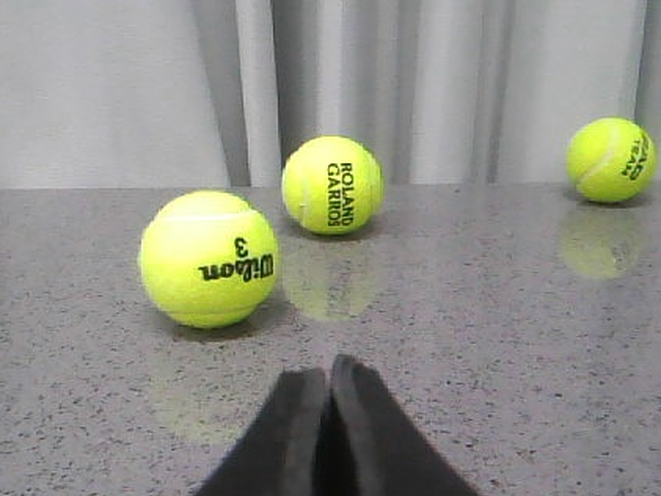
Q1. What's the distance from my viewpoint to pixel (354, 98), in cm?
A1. approx. 64.5 centimeters

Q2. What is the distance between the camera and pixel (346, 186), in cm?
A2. approx. 50.1 centimeters

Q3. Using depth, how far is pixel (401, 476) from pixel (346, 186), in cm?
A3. approx. 42.2 centimeters

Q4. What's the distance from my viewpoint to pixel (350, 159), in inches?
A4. approx. 20.0 inches

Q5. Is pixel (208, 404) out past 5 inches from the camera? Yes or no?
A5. yes

